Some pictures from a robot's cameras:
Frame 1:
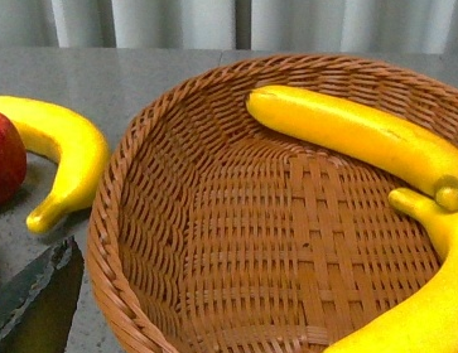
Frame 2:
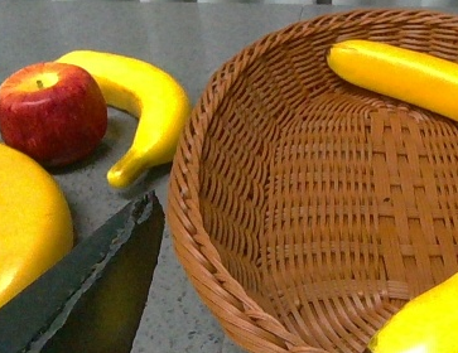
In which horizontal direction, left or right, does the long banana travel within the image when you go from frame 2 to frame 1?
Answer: left
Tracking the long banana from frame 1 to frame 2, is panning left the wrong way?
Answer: yes
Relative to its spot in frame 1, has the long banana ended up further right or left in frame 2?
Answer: right
